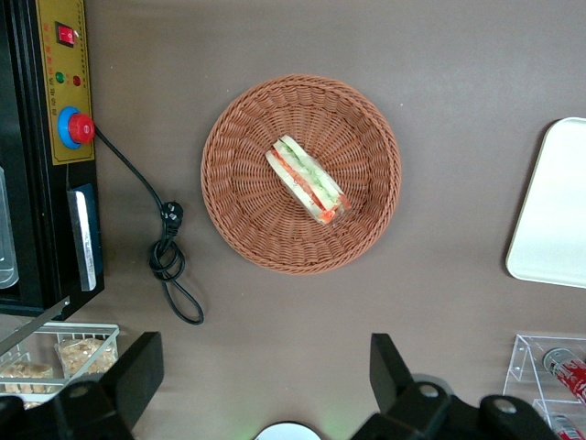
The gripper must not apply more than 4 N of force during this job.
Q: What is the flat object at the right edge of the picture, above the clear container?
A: It is a white rectangular tray or board with rounded corners.
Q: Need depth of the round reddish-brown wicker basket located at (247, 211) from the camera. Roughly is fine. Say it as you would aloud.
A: Fifty-eight centimetres.
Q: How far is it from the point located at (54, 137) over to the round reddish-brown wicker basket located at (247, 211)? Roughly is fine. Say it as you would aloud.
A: Twenty-eight centimetres.
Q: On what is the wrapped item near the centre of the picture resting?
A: A round wicker basket
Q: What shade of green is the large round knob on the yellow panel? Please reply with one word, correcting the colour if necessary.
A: Red
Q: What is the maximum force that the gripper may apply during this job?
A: The gripper may apply a maximum force of 4 N.
